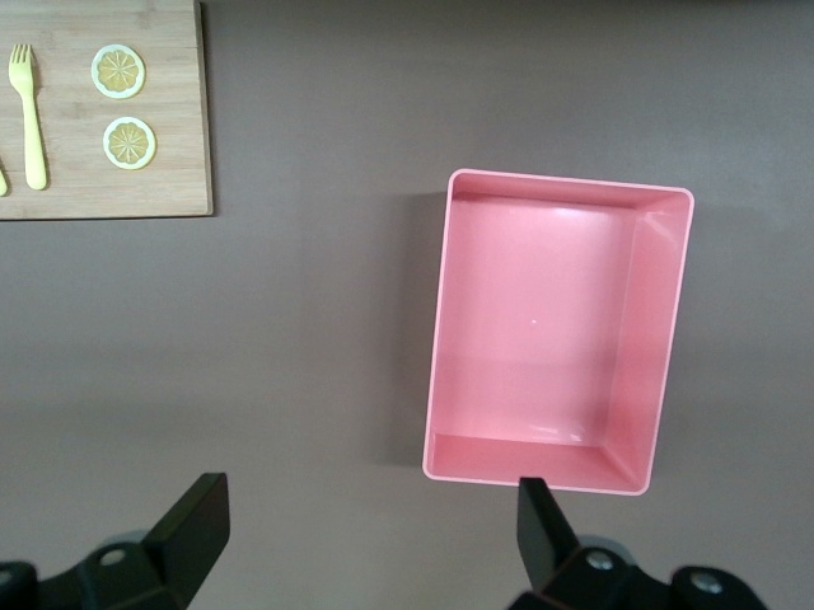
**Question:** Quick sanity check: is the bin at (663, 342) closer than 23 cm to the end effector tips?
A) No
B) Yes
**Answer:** A) No

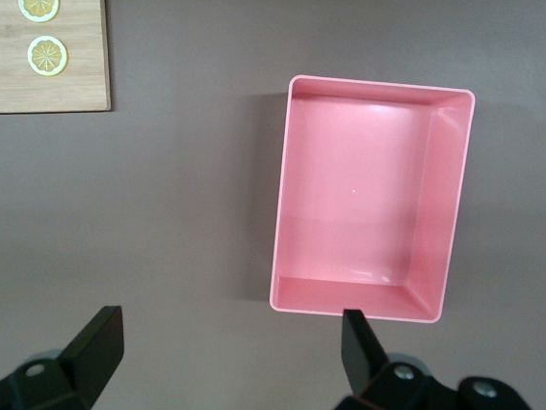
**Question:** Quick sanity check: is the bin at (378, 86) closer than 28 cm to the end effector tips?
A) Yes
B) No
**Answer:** B) No

